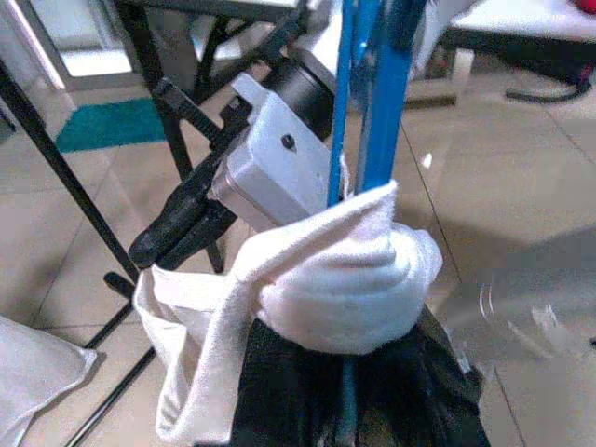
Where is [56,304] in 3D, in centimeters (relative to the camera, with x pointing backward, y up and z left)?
(-98.2, -21.4, 64.1)

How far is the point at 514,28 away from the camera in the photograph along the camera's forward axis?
11.63 inches

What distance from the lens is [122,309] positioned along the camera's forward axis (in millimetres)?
943

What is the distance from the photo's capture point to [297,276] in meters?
0.060

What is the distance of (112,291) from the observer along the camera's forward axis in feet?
3.263

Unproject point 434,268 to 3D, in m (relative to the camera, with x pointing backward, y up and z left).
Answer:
(-0.066, -0.008, -0.024)

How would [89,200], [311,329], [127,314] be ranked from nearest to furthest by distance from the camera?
[311,329]
[89,200]
[127,314]

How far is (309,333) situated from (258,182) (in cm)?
7.3

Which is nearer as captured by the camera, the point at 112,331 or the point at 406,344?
the point at 406,344

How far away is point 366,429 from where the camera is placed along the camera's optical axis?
63 mm

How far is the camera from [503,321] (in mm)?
347

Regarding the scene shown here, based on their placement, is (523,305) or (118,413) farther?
(118,413)

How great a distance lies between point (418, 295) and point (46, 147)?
27.25 inches

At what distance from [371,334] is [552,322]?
327mm

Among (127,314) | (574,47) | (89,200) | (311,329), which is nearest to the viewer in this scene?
(311,329)

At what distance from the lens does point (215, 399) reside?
9.0 centimetres

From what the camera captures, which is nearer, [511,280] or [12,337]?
[511,280]

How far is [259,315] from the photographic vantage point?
0.220 feet

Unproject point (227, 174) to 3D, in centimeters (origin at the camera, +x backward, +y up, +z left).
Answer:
(-12.7, 1.7, 2.5)

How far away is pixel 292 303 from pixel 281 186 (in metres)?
0.073

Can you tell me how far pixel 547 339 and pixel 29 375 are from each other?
87.9 centimetres

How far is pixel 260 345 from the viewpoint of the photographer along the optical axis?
0.213 feet

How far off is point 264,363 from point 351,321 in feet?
0.053
